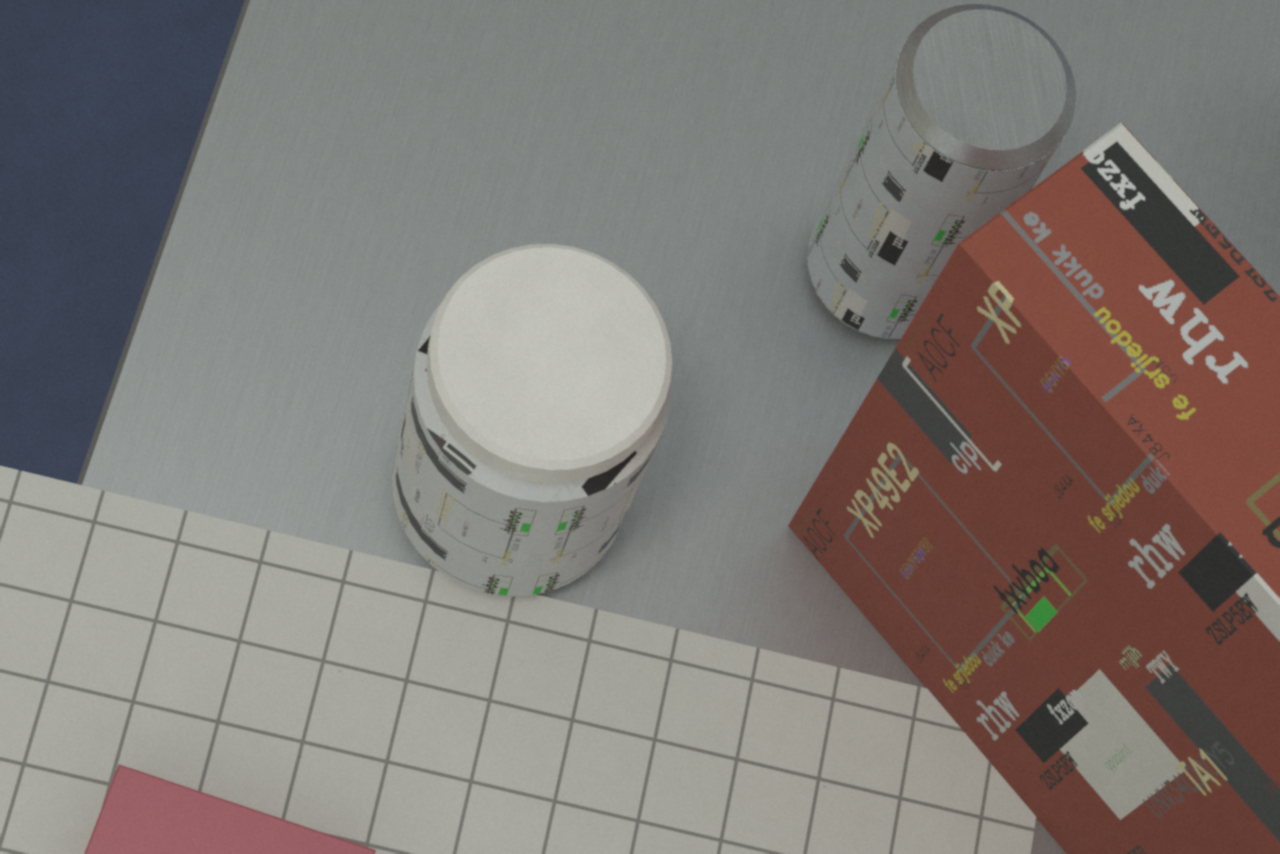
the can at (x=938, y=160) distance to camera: 829 mm
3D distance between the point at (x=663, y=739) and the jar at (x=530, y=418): 138 mm
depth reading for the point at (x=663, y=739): 885 mm
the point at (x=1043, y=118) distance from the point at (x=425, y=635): 242 mm
